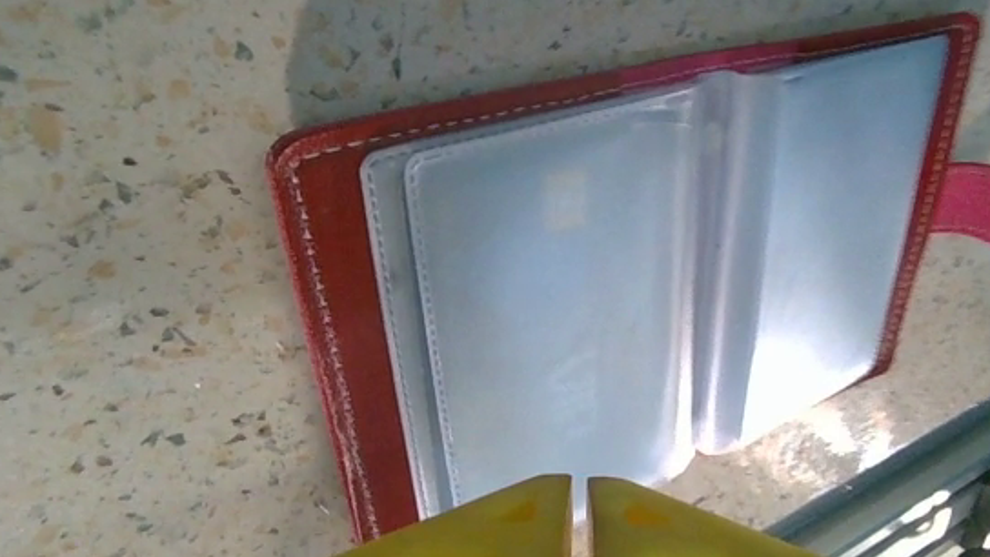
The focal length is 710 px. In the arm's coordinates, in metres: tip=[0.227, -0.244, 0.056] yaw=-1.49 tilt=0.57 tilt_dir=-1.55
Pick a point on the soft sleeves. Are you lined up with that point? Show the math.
Soft sleeves: at (552, 328)
Where the gripper would land: (458, 362)
Offset right in the image ≈ 0.018 m
Offset up in the image ≈ 0.001 m
Image right, in the arm's axes = (cos(yaw), sin(yaw)) = (cos(-1.49), sin(-1.49)) = (0.081, -0.997)
Image up, in the arm's axes = (-sin(yaw), cos(yaw)) = (0.997, 0.081)
Move = offset right × image right + offset up × image up = 0.018 × (0.081, -0.997) + 0.001 × (0.997, 0.081) = (0.002, -0.018) m
Goal = tip + move = (0.227, -0.244) + (0.002, -0.018) = (0.229, -0.262) m
Distance to move = √(0.002² + (-0.018)²) = 0.018 m
Lined up (within 0.02 m)? 0.018 < 0.02, so yes
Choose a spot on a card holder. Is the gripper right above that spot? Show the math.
Card holder: at (324, 346)
Where the gripper would land: (458, 362)
Offset right in the image ≈ -0.020 m
Offset up in the image ≈ 0.010 m
Image right, in the arm's axes = (cos(yaw), sin(yaw)) = (cos(-1.49), sin(-1.49)) = (0.081, -0.997)
Image up, in the arm's axes = (-sin(yaw), cos(yaw)) = (0.997, 0.081)
Move = offset right × image right + offset up × image up = -0.020 × (0.081, -0.997) + 0.010 × (0.997, 0.081) = (0.008, 0.021) m
Goal = tip + move = (0.227, -0.244) + (0.008, 0.021) = (0.235, -0.223) m
Distance to move = √(0.008² + 0.021²) = 0.022 m
Lined up (within 0.02 m)? 0.022 ≥ 0.02, so no
